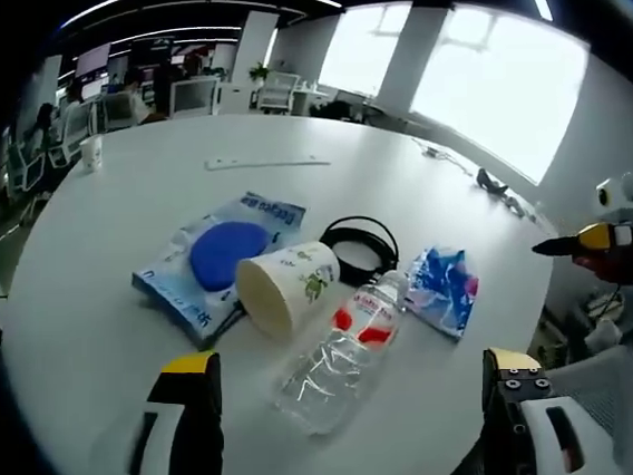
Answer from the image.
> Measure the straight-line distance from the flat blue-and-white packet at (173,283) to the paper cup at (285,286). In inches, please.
5.1 in
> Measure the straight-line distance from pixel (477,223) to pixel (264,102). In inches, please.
122.2 in
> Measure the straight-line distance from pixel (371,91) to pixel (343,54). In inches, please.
45.7 in
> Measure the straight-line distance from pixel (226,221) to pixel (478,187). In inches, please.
39.8 in
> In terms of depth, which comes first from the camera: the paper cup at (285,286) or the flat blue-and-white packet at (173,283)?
the paper cup
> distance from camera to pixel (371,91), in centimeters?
292.7 cm
